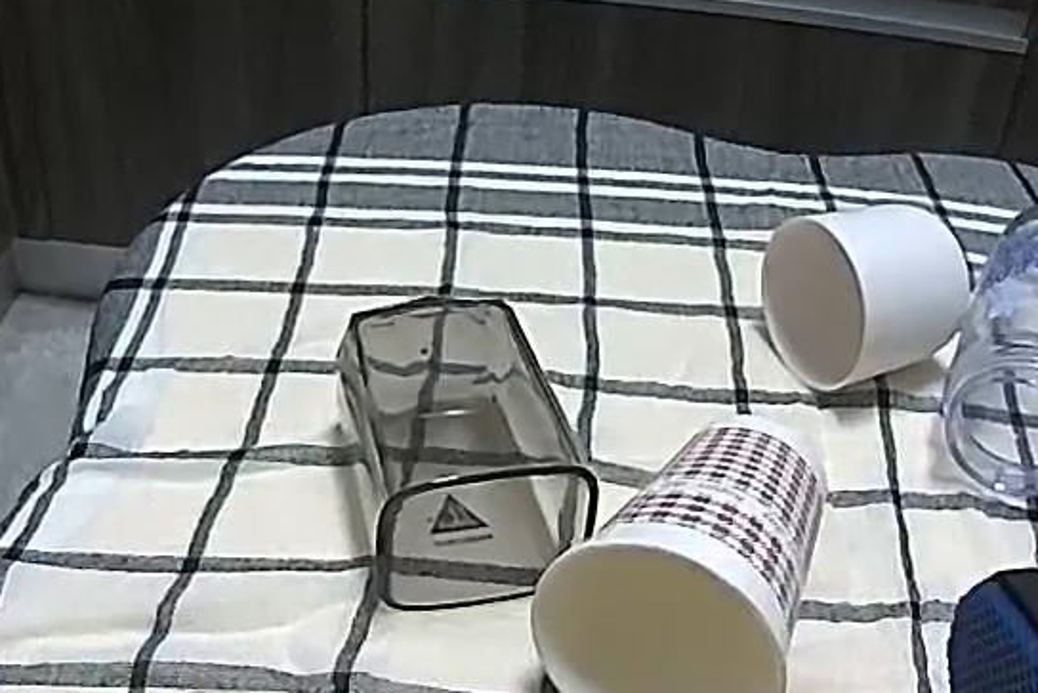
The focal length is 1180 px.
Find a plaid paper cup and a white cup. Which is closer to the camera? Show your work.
Plaid paper cup: at (682, 596), depth ~ 29.1 cm
White cup: at (863, 291), depth ~ 41.1 cm
Depths: 29.1 < 41.1
Answer: plaid paper cup
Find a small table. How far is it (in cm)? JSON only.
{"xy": [138, 291], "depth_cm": 48.6}
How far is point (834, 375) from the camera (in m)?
0.434
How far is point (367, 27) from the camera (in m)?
1.026
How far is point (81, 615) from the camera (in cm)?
34.1
